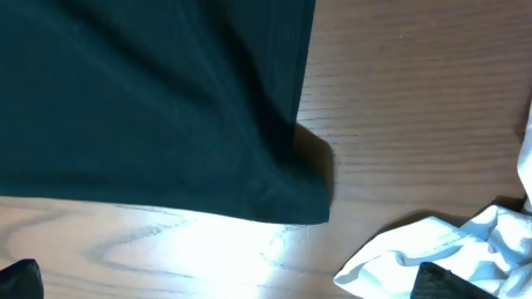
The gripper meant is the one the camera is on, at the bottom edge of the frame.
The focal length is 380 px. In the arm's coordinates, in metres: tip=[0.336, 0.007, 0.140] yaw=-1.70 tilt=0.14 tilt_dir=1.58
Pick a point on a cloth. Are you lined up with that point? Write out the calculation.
Cloth: at (524, 254)
Going straight down, the gripper lands at: (263, 104)
Offset right in the image ≈ 0.165 m
Offset up in the image ≈ -0.080 m
Image right, in the arm's axes = (cos(yaw), sin(yaw)) = (cos(-1.70), sin(-1.70)) = (-0.129, -0.992)
Image up, in the arm's axes = (-sin(yaw), cos(yaw)) = (0.992, -0.129)
Move = offset right · image right + offset up · image up = 0.165 · (-0.129, -0.992) + (-0.080) · (0.992, -0.129) = (-0.101, -0.153) m
Target = tip + move = (0.336, 0.007) + (-0.101, -0.153) = (0.235, -0.146) m
Length of the move = √((-0.101)² + (-0.153)²) = 0.183 m
Lined up (within 0.02 m)? 0.183 ≥ 0.02, so no
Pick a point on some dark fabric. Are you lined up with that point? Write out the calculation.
Dark fabric: at (81, 72)
Going straight down, the gripper lands at: (263, 104)
Offset right in the image ≈ -0.119 m
Offset up in the image ≈ 0.014 m
Image right, in the arm's axes = (cos(yaw), sin(yaw)) = (cos(-1.70), sin(-1.70)) = (-0.129, -0.992)
Image up, in the arm's axes = (-sin(yaw), cos(yaw)) = (0.992, -0.129)
Move = offset right · image right + offset up · image up = -0.119 · (-0.129, -0.992) + 0.014 · (0.992, -0.129) = (0.029, 0.116) m
Target = tip + move = (0.336, 0.007) + (0.029, 0.116) = (0.365, 0.123) m
Length of the move = √(0.029² + 0.116²) = 0.120 m
Lined up (within 0.02 m)? 0.120 ≥ 0.02, so no
